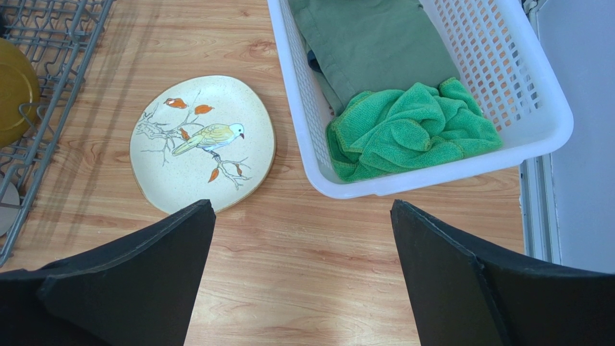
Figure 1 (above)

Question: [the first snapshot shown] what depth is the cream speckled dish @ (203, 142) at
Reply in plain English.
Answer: The depth of the cream speckled dish @ (203, 142) is 16.9 in.

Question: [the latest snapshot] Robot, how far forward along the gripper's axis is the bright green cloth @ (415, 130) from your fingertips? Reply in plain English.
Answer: The gripper's remaining advance to be level with the bright green cloth @ (415, 130) is 6.0 in.

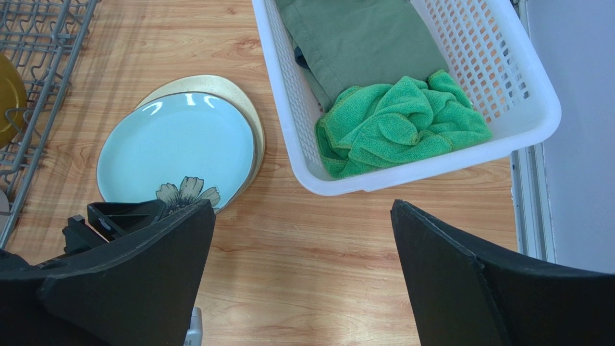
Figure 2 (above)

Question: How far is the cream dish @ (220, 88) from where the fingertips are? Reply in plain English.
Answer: The gap between the jaw tips and the cream dish @ (220, 88) is about 13.1 in.

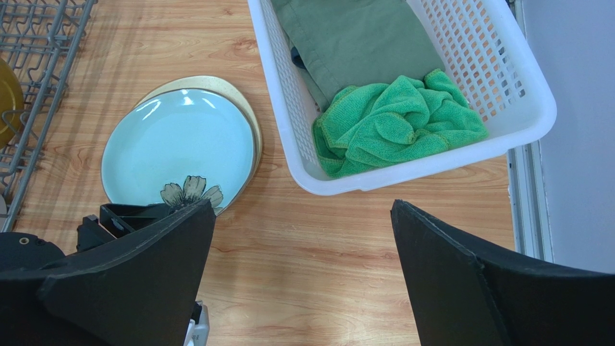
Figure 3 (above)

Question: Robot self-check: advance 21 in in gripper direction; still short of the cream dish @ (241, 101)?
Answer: no

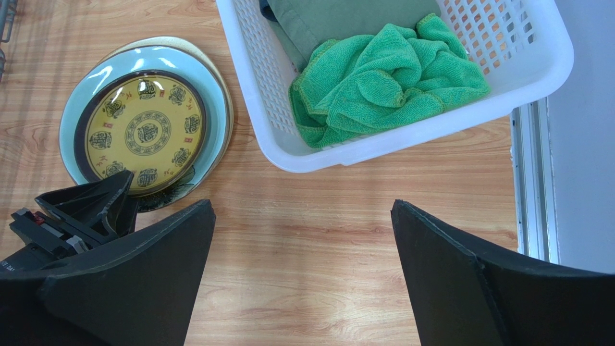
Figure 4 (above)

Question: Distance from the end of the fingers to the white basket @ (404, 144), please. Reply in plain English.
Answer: From the fingertips, the distance to the white basket @ (404, 144) comes to 5.3 in.

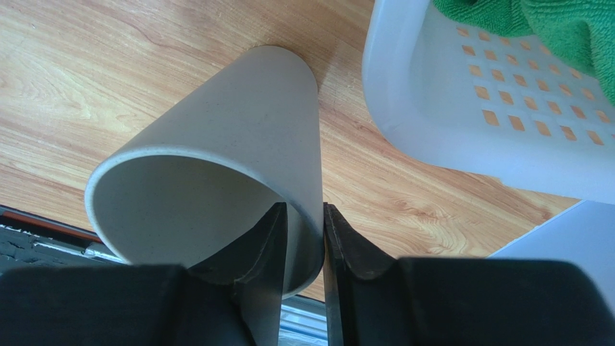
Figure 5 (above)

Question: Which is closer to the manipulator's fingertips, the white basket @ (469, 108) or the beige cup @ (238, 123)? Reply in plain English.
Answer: The hand is nearer to either the white basket @ (469, 108) or the beige cup @ (238, 123), and that one is the beige cup.

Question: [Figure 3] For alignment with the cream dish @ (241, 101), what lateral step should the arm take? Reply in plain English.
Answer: The horizontal offset in the image from the tool tip to the cream dish @ (241, 101) is 3.3 in left.

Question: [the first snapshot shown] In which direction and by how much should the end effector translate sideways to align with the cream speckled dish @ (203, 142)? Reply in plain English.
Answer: To be in line with the cream speckled dish @ (203, 142), the fingertips should slide 5.4 in left.

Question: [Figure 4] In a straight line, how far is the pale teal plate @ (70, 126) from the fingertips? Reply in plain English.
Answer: The distance from the fingertips to the pale teal plate @ (70, 126) is 13.6 in.

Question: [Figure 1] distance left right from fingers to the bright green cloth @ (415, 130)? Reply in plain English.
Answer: Laterally, the bright green cloth @ (415, 130) lies away from the gripper tips by 4.5 in right.

